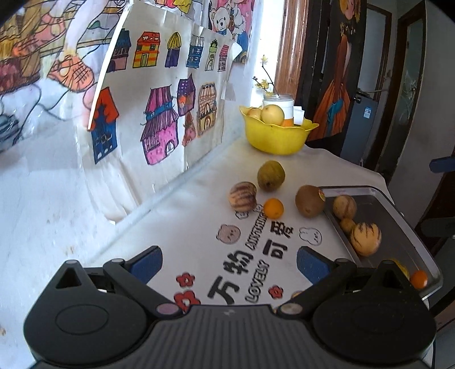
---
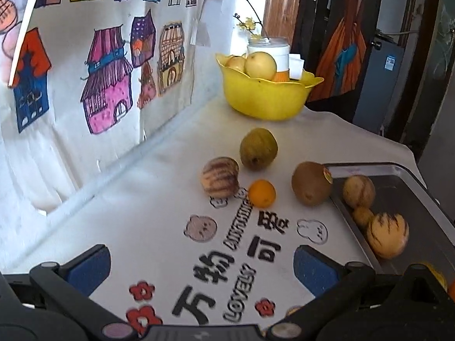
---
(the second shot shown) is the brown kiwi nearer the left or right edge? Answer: Right.
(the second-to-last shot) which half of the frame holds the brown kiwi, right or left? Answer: Right.
